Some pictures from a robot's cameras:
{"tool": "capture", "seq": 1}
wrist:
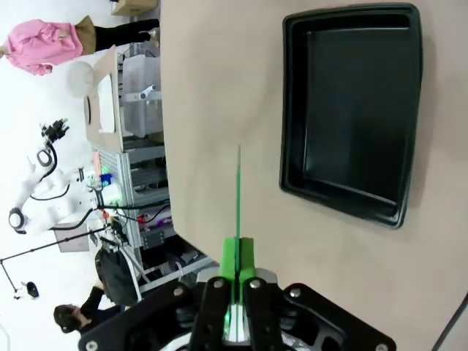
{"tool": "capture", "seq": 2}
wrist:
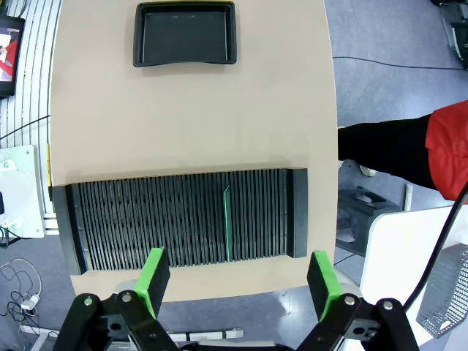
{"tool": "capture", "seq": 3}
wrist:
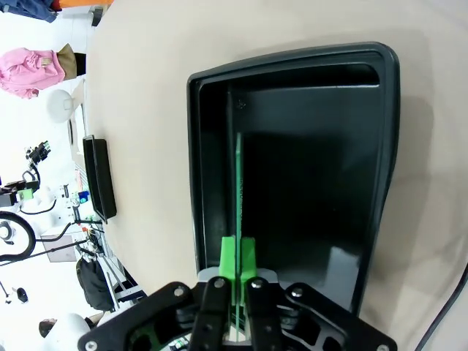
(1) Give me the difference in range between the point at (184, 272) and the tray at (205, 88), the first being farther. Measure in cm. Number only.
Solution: 14
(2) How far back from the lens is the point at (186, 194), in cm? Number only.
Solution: 27
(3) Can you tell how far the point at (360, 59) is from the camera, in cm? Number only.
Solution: 9
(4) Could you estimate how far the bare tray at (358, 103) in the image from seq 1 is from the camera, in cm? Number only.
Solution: 22
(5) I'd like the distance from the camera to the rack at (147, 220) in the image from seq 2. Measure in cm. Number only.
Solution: 47
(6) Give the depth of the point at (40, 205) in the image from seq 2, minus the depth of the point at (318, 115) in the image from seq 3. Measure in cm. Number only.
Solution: 42
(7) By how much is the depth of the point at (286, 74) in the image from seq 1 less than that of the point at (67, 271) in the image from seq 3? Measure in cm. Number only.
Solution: 218
